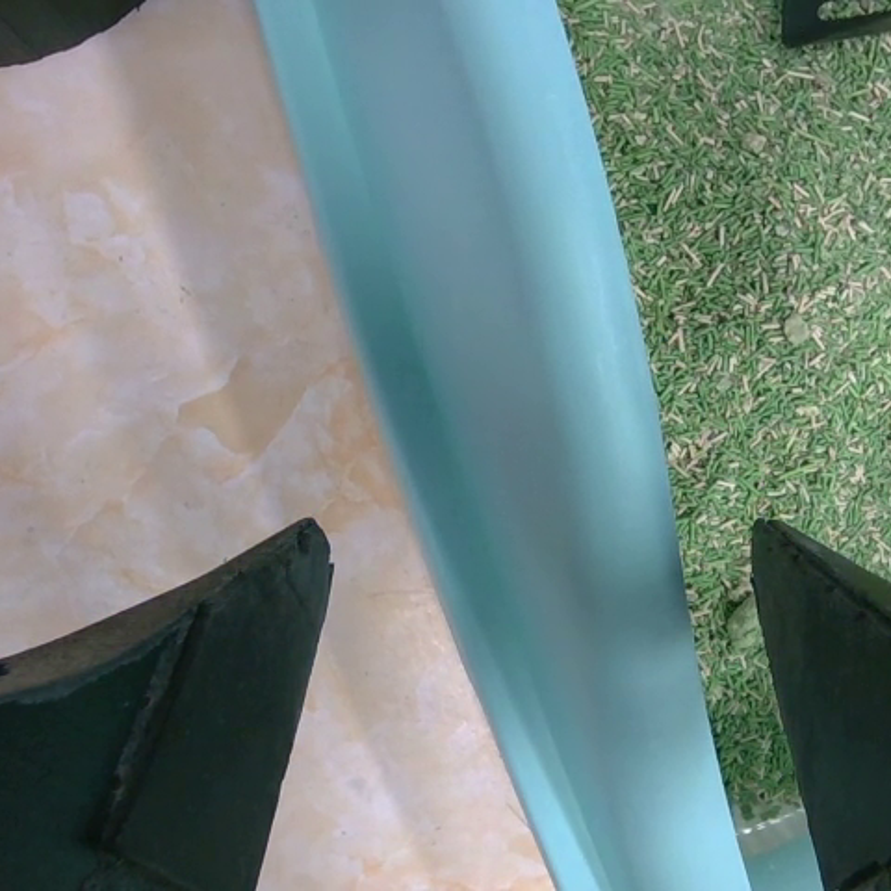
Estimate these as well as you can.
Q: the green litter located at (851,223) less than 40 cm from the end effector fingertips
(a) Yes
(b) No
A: (a)
